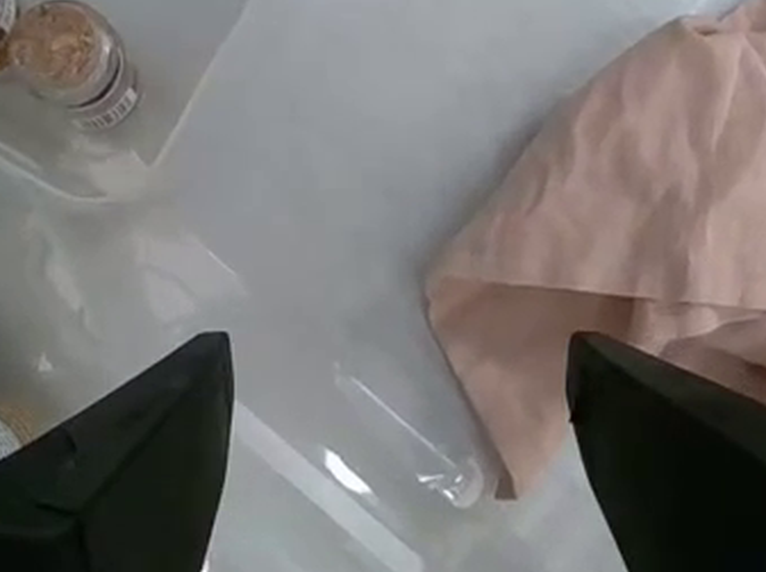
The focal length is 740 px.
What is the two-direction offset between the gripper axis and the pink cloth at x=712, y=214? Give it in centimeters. 12.8 centimetres right / 3.3 centimetres down
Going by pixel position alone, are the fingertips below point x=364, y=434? no
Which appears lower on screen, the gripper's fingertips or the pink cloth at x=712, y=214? the gripper's fingertips
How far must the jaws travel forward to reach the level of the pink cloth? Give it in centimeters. ~16.4 centimetres
